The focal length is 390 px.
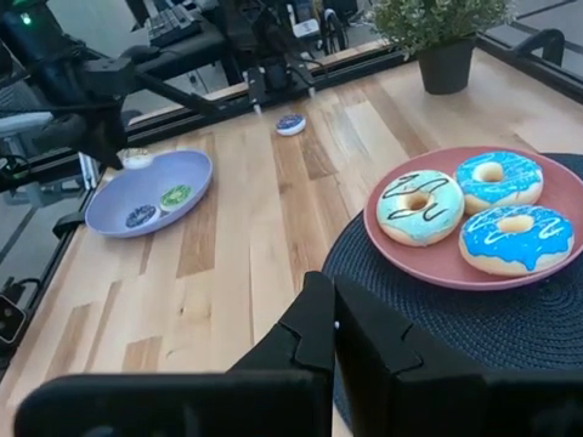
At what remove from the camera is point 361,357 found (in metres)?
0.075

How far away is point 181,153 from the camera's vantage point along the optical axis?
2.081 ft

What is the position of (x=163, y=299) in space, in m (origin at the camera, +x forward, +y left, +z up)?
(0.424, 0.138, -0.087)

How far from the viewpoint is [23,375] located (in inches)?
15.49

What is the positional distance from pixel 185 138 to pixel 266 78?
190 mm

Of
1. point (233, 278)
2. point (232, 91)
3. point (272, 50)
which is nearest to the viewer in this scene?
point (233, 278)

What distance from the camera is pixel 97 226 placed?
54.2 centimetres

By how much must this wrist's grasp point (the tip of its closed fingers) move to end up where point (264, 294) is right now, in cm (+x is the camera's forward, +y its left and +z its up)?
(28.0, 3.8, -5.6)

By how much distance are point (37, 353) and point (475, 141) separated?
559mm

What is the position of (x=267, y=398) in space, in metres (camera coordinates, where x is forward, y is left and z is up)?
(0.035, 0.002, -0.016)

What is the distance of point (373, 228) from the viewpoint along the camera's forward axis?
1.240ft

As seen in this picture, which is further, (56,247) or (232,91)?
(232,91)

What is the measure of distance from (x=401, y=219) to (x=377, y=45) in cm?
55.9

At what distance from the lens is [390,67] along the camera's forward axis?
28.98 inches

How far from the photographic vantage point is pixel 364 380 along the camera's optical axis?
0.073 metres

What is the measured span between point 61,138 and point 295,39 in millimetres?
449

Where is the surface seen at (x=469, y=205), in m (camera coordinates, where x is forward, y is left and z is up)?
(0.376, -0.171, 0.012)

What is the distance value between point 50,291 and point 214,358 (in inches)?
10.83

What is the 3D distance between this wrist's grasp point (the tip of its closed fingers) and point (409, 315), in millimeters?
238

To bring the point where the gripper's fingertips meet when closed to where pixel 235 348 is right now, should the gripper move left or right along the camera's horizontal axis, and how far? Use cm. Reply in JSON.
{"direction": "left", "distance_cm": 6.2}

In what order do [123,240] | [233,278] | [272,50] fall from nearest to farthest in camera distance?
[233,278] < [123,240] < [272,50]

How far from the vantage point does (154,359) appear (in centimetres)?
36.4

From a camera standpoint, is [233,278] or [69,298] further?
[69,298]

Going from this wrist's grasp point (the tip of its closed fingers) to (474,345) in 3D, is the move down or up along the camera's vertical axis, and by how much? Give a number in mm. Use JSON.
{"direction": "down", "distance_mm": 75}

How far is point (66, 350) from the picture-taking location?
40.5 centimetres

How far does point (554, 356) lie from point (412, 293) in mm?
109

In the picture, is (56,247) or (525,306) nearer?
(525,306)
